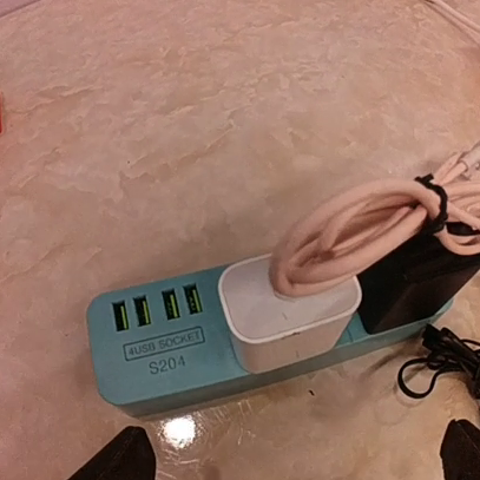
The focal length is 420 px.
Suppose the picture is reflected across a vertical line. Would the blue cube socket then sit to the right or left of the white adapter?
right

If you removed whichever of the blue cube socket or the white adapter is further left in the image, which would remain?
the white adapter

